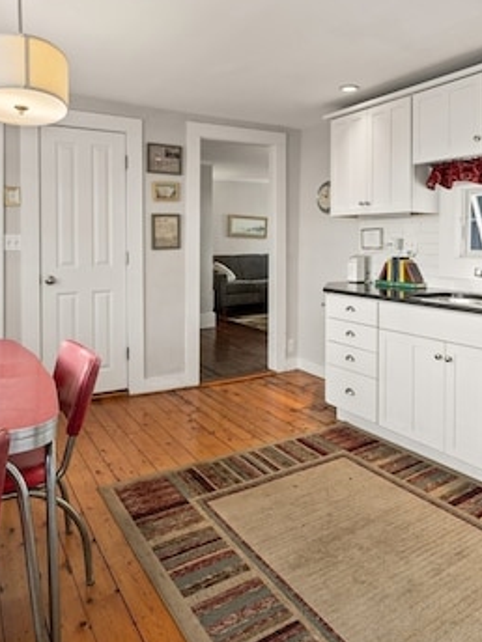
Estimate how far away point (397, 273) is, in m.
3.50
